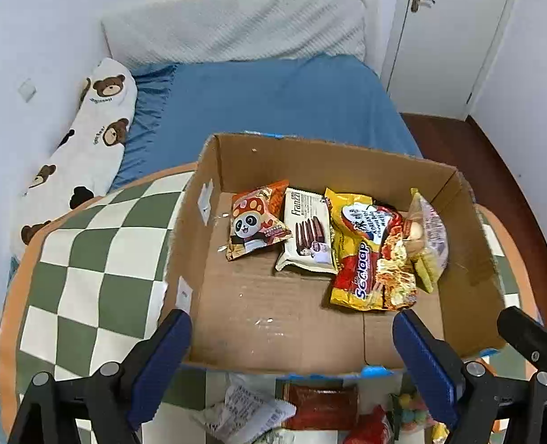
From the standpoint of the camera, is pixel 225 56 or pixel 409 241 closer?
pixel 409 241

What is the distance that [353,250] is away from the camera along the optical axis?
322 mm

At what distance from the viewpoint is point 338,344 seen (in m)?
0.288

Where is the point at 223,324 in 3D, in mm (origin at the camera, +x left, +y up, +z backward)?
(57, -116, -294)

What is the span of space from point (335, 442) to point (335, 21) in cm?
170.1

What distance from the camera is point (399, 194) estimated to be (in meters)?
0.367

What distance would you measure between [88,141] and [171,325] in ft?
3.857

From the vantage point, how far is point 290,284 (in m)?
0.324

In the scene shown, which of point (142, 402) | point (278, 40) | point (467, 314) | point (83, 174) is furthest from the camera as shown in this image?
point (278, 40)

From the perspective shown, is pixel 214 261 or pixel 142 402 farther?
pixel 214 261

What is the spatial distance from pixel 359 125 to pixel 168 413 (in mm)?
1089

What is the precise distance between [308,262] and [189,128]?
92.3 centimetres

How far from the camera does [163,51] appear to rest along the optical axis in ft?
4.168

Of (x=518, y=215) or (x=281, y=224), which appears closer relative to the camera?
(x=281, y=224)

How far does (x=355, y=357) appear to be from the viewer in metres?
0.279

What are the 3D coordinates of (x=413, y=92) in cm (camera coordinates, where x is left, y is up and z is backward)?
(-101.8, 97.1, -168.5)

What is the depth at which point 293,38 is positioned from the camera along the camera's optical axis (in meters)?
1.294

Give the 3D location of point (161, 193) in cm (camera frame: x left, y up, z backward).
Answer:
(17.7, 4.6, -41.0)

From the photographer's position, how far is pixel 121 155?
96.4 centimetres

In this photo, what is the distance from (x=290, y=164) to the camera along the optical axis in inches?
13.52

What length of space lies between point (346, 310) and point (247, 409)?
0.166 m

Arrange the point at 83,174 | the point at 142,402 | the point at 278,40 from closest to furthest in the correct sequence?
the point at 142,402 → the point at 83,174 → the point at 278,40

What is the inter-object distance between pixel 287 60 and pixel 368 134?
2.320ft
